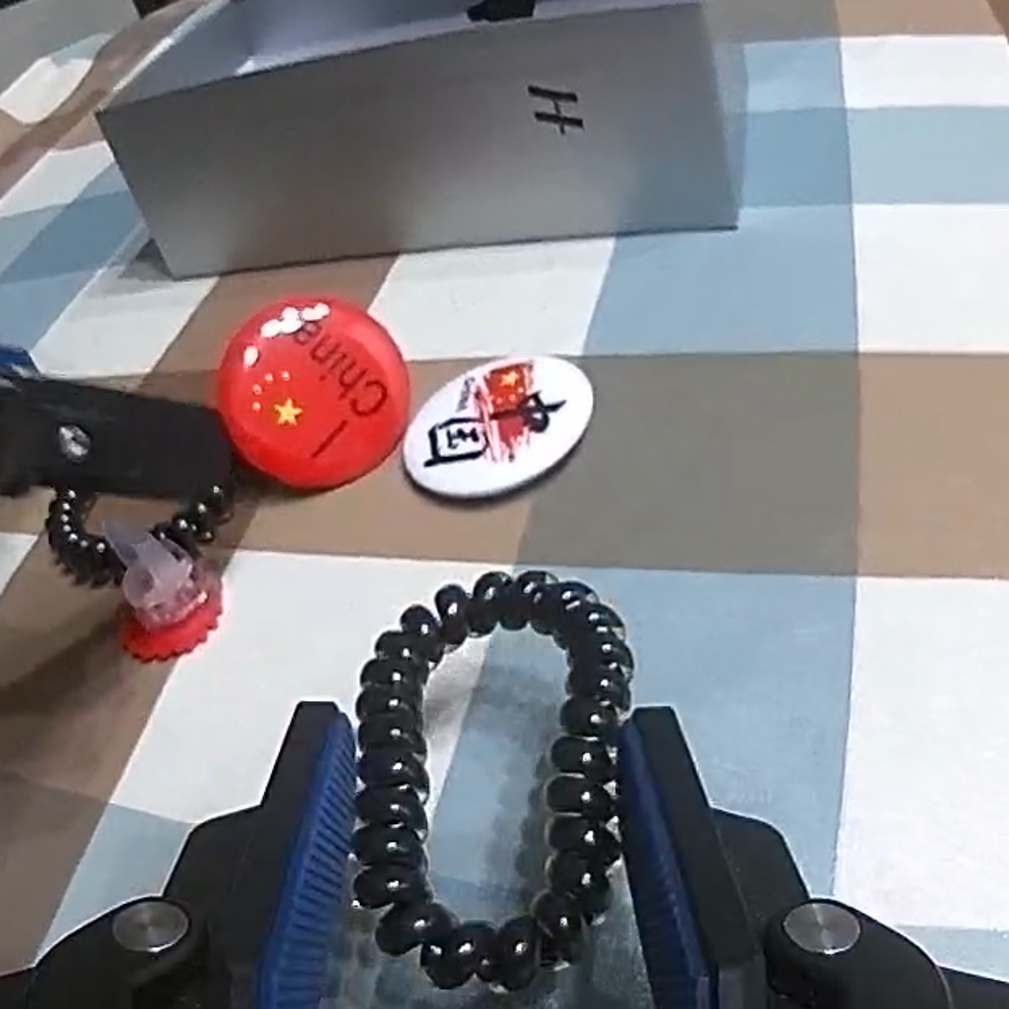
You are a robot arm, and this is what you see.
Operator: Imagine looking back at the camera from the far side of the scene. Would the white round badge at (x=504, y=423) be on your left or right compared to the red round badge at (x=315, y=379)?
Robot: left
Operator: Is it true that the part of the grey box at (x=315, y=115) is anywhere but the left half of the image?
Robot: no
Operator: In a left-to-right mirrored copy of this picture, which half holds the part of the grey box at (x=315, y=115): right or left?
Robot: right
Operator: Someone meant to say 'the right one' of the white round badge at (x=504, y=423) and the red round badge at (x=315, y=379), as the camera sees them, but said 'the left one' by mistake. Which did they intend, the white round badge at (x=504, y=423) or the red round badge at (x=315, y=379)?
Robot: the white round badge
